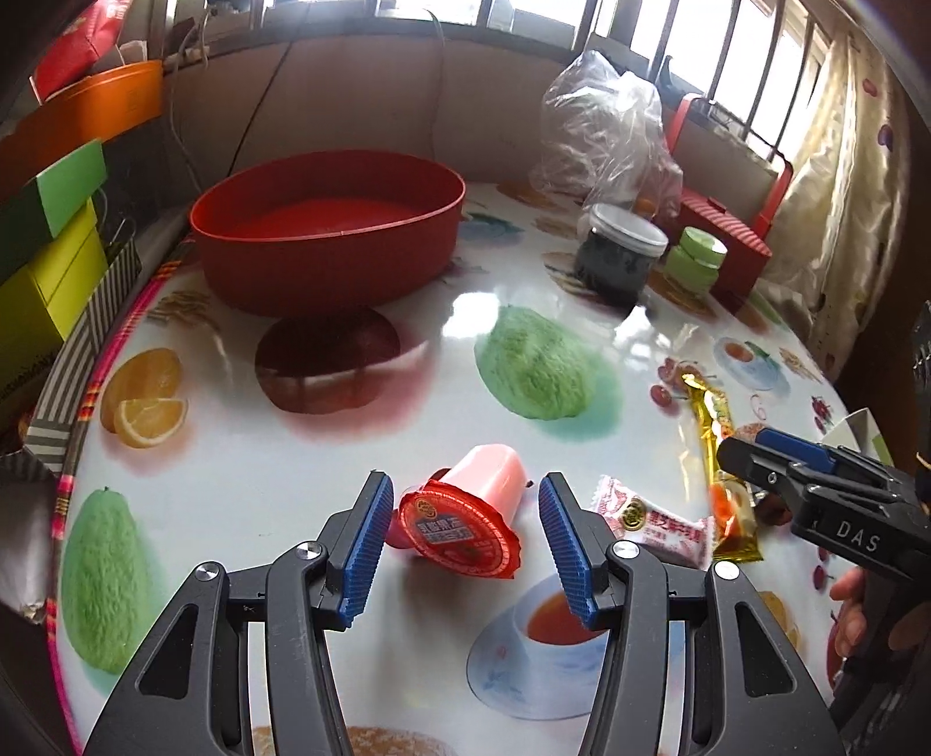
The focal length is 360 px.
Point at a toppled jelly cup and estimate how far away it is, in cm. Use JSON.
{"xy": [457, 518], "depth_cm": 10.7}
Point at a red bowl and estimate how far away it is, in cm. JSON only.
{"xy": [266, 221], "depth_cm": 26.8}
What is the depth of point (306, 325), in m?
0.20
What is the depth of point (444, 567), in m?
0.13
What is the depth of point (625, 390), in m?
0.20
